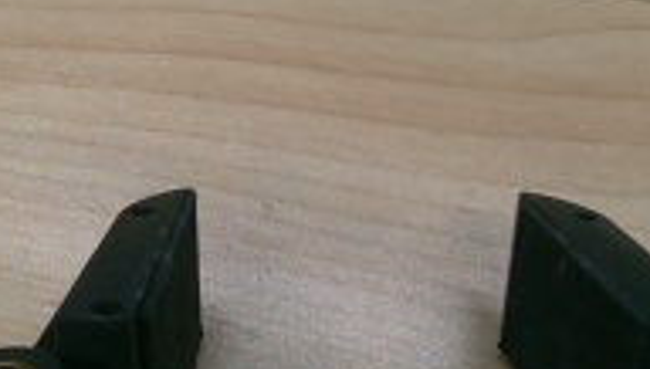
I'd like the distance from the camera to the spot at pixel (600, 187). around 0.129 m
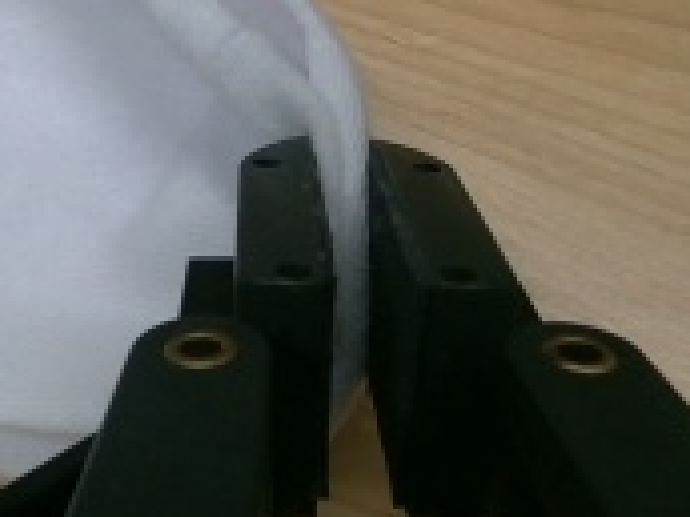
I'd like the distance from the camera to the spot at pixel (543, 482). around 0.067 m
